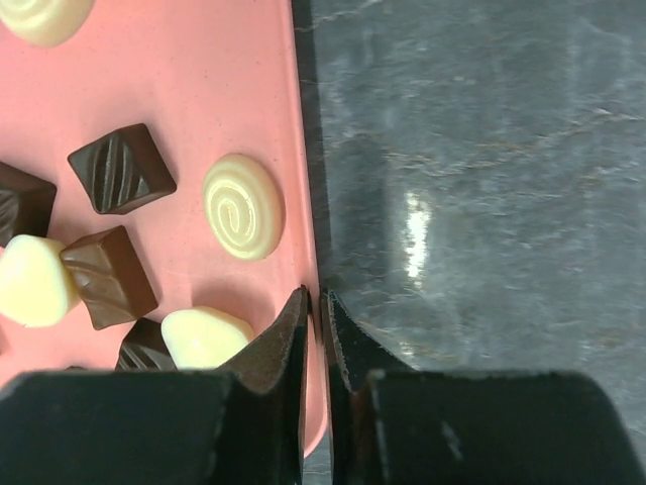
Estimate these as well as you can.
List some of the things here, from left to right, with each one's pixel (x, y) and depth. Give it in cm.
dark chocolate: [26, 200]; 14.6 cm
white chocolate: [36, 290]; 15.0 cm
dark chocolate: [108, 274]; 14.5 cm
dark chocolate: [122, 171]; 13.8 cm
dark chocolate: [143, 348]; 15.1 cm
white chocolate: [243, 205]; 13.6 cm

